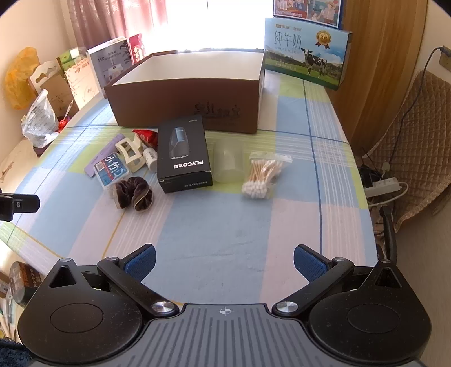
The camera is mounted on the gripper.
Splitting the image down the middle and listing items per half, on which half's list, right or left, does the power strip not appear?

left

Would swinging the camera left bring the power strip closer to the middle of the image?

no

